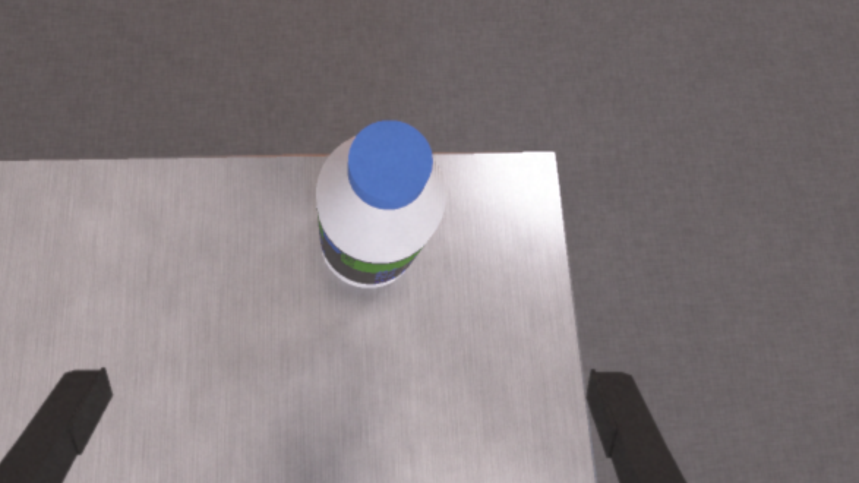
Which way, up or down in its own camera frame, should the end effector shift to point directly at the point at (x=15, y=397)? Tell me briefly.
Move down in the image.
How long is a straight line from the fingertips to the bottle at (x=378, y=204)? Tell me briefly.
The bottle at (x=378, y=204) is 11 cm away.
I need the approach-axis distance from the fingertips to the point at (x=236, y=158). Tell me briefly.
Still 24 cm.
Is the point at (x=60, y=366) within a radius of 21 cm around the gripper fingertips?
No.
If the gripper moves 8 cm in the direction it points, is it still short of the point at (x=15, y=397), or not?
Yes.
